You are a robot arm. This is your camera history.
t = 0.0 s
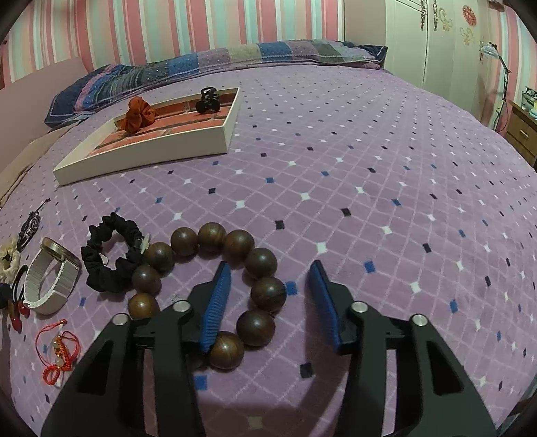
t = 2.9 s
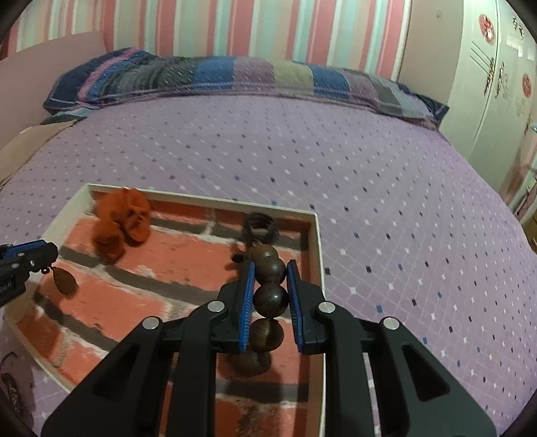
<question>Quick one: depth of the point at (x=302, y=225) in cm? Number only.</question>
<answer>24.1</answer>
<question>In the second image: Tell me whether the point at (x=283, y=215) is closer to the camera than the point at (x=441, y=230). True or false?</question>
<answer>true</answer>
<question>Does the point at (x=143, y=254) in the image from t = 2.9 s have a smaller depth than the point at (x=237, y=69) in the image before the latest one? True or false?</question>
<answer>true</answer>
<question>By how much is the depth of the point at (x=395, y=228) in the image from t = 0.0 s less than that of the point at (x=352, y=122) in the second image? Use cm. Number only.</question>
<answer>47.2</answer>
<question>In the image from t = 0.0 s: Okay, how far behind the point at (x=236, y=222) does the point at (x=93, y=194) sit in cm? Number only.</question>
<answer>4.8</answer>
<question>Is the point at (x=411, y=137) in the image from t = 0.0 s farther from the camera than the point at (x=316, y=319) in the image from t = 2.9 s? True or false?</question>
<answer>true</answer>
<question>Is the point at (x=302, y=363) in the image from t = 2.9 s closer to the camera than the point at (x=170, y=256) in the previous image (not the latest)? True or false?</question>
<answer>false</answer>
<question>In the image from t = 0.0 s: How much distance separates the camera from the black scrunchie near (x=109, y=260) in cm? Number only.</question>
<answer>13.6</answer>
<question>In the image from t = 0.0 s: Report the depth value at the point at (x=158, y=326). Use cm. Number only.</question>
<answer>6.3</answer>
